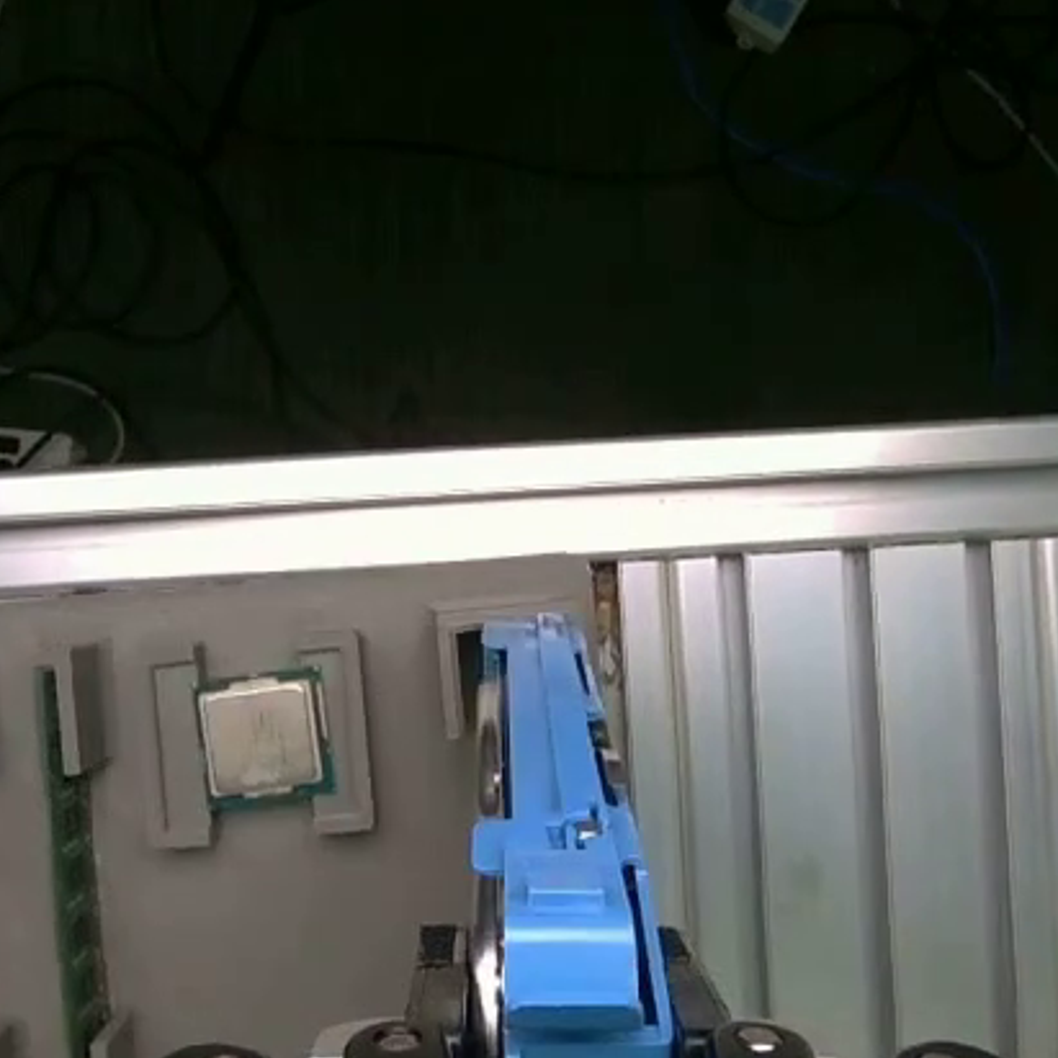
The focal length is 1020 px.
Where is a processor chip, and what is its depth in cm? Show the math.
Position in the image: (261, 740)
Opposite edges: (255, 677), (273, 797)
Size in pixels = √((273 − 255)² + (797 − 677)²) = 121 px
Real size ≈ 3.5 cm
Distance = focal length × real size / size in pixels = 1020 × 3.5 / 121 = 29.5 cm
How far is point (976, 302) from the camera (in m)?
1.181
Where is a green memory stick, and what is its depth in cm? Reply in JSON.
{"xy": [75, 889], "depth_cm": 29.5}
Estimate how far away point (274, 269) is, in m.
1.142
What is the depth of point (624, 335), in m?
1.160
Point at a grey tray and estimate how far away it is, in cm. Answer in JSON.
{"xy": [199, 966], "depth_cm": 30.3}
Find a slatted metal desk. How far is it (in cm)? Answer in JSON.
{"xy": [917, 786], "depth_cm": 32.2}
